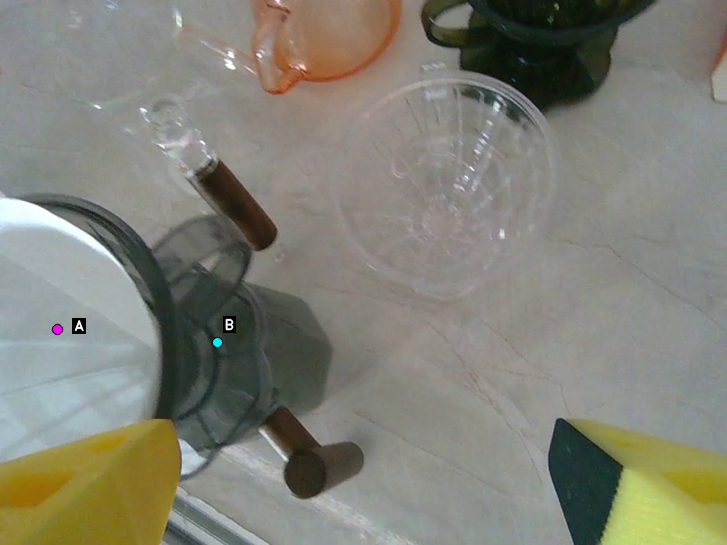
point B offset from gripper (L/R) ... left 2.5 inches
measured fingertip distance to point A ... 5.1 inches
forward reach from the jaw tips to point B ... 3.6 inches
